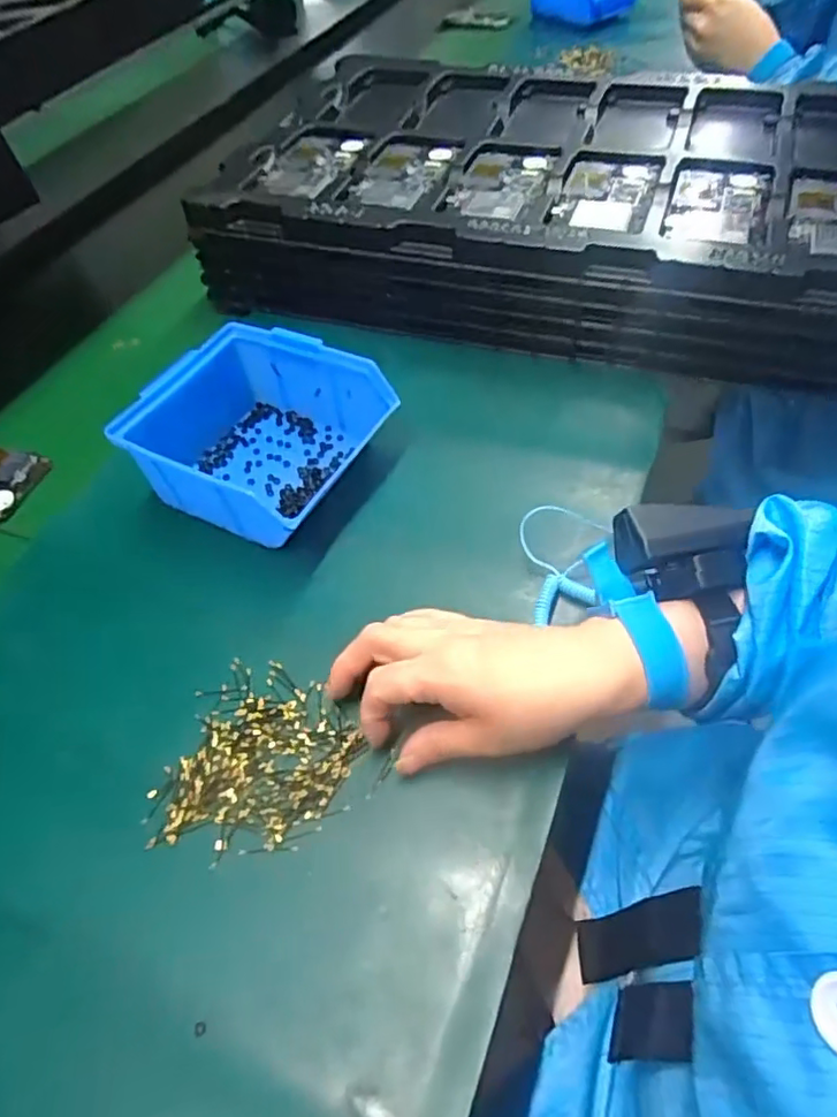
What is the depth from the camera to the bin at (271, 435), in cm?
43.1
